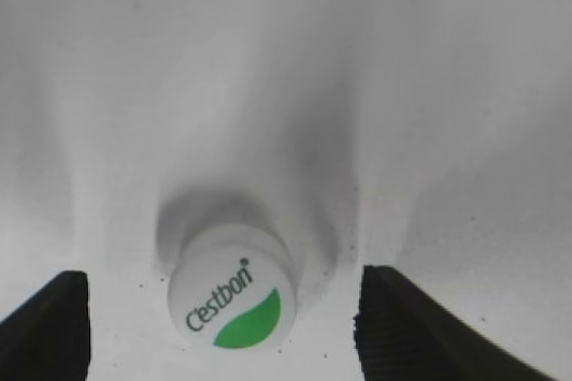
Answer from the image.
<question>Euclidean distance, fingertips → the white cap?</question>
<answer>0.7 centimetres.</answer>
